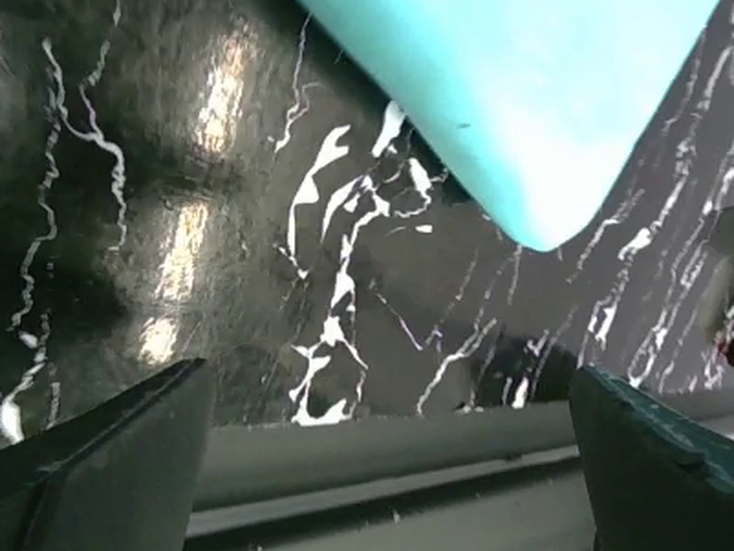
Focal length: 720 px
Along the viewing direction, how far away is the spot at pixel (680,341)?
37.7 cm
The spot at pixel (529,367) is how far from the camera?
28.2 cm
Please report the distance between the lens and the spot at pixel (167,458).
13.1 cm
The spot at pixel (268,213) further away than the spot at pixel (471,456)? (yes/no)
no
